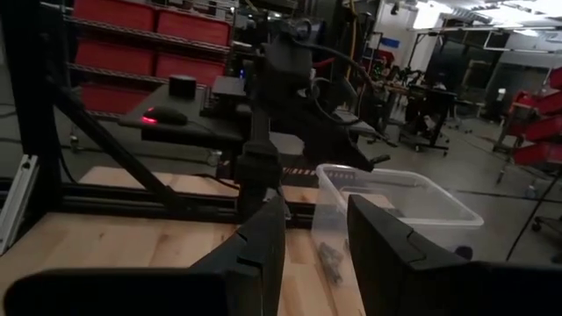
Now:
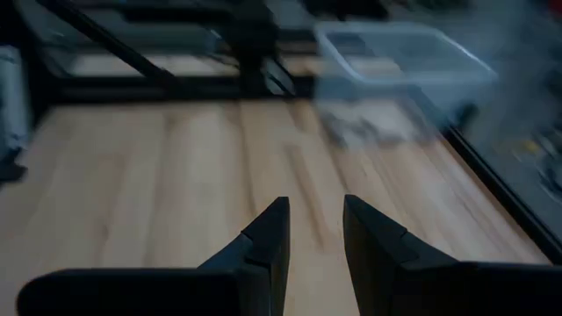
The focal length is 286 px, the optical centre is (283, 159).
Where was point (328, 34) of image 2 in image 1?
[325, 168]
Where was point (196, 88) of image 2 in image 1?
[195, 207]
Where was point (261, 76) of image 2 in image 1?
[260, 203]
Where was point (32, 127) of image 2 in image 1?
[19, 231]
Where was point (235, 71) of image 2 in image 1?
[235, 193]
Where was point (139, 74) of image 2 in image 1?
[142, 187]
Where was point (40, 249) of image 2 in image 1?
out of view
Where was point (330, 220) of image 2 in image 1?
out of view
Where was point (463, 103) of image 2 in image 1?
[457, 246]
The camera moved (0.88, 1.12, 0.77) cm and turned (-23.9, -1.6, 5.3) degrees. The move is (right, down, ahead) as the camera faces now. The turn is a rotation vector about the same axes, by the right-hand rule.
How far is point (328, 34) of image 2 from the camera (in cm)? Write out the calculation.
Same point in image 1: (325, 168)
Lens distortion: small
Corrected for the turn = (325, 168) rotated by (23.9, 1.6, -5.3) degrees = (332, 38)
Shift in x = 332 - 328 = 4 px, too small to triangulate
Estimated depth: about 49.3 cm
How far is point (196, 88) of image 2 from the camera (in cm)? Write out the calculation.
Same point in image 1: (195, 207)
Lens distortion: small
Corrected for the turn = (195, 207) rotated by (23.9, 1.6, -5.3) degrees = (202, 94)
Shift in x = 202 - 196 = 6 px, too small to triangulate
Estimated depth: about 54.8 cm
